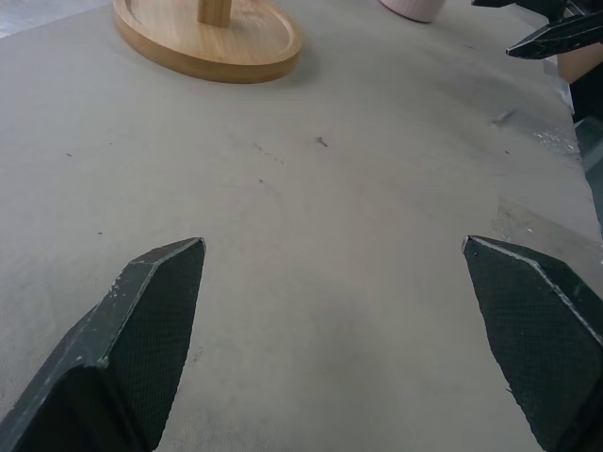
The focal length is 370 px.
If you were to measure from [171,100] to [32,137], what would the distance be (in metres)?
0.070

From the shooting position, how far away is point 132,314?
0.063 meters

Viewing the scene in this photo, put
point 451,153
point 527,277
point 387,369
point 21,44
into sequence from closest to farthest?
point 527,277
point 387,369
point 21,44
point 451,153

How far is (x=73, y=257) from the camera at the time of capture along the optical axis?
0.130m

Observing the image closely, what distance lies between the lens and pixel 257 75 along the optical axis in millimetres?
238

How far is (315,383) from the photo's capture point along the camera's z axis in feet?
0.416

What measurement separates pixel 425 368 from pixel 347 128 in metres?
0.149

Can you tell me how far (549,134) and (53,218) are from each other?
1.170ft

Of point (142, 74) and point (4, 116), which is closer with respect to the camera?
point (4, 116)

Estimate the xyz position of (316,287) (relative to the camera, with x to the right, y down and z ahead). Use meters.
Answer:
(0.006, 0.024, 0.151)

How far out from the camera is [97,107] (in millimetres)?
182

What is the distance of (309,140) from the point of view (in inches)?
8.38

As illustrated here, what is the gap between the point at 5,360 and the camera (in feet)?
0.343

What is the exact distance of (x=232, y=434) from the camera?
11.0 cm

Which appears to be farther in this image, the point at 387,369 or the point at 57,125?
the point at 57,125

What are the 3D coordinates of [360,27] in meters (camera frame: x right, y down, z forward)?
(0.055, -0.189, 0.347)

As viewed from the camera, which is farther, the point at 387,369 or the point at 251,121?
the point at 251,121

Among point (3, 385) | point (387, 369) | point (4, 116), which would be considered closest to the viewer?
point (3, 385)

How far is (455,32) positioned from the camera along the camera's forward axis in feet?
1.368

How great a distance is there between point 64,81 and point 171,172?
8.2 cm

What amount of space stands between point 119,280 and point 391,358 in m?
0.105

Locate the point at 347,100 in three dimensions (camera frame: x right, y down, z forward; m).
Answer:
(0.031, -0.088, 0.254)

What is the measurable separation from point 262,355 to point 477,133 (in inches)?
9.31
